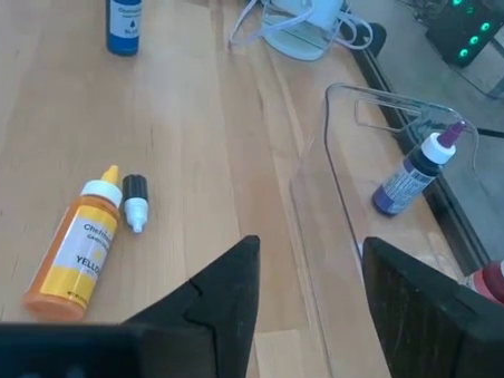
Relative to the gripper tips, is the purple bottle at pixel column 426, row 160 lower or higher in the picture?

The purple bottle at pixel column 426, row 160 is higher in the picture.

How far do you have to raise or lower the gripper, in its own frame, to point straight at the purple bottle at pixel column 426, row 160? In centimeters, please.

The TCP, moving up or down in the tool frame to center on the purple bottle at pixel column 426, row 160, needs to go 2.7 centimeters down.

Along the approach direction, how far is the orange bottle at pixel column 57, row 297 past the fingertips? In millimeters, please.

I'd say 80 millimeters.

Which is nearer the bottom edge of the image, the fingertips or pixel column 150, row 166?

The fingertips are closer to the bottom edge than pixel column 150, row 166.

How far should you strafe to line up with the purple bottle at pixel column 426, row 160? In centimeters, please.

12.8 centimeters right.

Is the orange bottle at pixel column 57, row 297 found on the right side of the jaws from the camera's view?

no

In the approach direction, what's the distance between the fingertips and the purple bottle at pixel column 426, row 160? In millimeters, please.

That'd be 237 millimeters.

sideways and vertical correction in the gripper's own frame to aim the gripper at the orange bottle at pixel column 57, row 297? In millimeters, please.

The gripper should go 137 millimeters left and 69 millimeters down.

